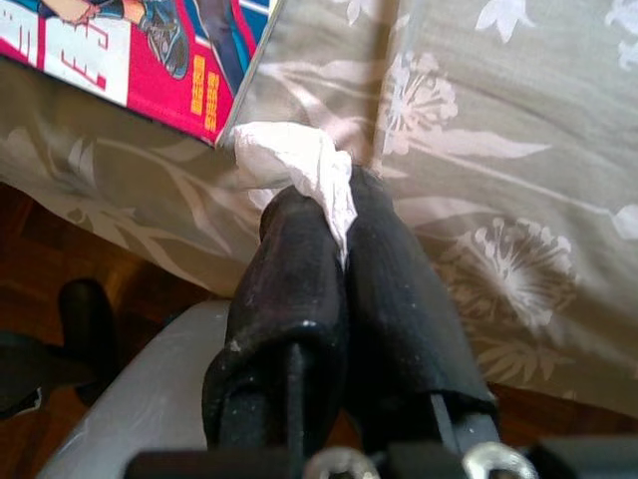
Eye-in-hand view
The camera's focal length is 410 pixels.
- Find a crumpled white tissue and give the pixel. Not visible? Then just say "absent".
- 290,161
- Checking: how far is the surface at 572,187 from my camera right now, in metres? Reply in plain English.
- 0.237 m from the camera.
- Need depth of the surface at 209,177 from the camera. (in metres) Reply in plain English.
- Looks like 0.241 m.
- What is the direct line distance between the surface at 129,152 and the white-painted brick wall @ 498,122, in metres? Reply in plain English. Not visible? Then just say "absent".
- absent
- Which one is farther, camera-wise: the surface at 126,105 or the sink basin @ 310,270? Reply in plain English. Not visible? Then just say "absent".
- absent
